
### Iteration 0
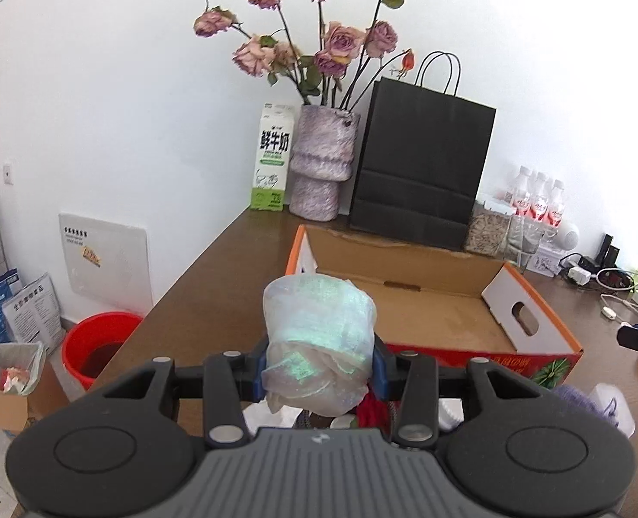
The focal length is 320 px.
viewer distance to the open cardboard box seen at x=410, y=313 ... 16 inches

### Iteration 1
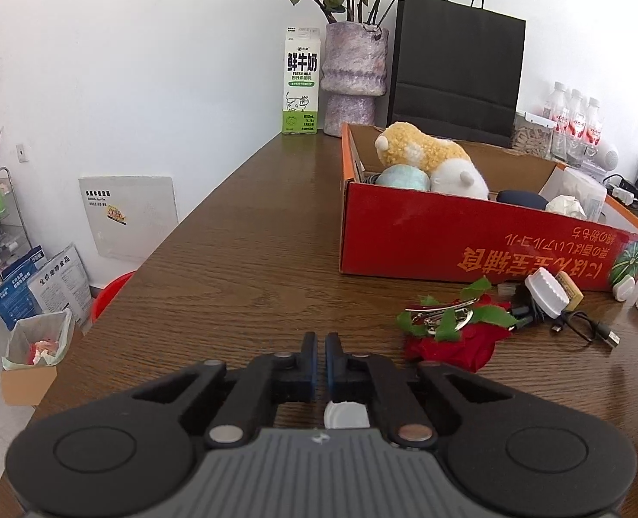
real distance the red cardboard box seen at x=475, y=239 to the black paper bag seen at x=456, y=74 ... 19 inches
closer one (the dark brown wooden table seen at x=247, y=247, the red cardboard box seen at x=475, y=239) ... the red cardboard box
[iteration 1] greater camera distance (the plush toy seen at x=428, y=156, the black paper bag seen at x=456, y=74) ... the black paper bag
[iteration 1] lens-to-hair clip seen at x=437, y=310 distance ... 6 inches
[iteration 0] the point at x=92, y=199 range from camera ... 33 inches
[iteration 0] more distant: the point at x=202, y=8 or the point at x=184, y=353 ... the point at x=202, y=8
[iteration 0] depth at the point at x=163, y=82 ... 27 inches
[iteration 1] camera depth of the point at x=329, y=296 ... 8 inches
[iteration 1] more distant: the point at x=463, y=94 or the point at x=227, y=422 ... the point at x=463, y=94
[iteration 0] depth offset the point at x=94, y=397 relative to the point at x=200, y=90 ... -25 inches
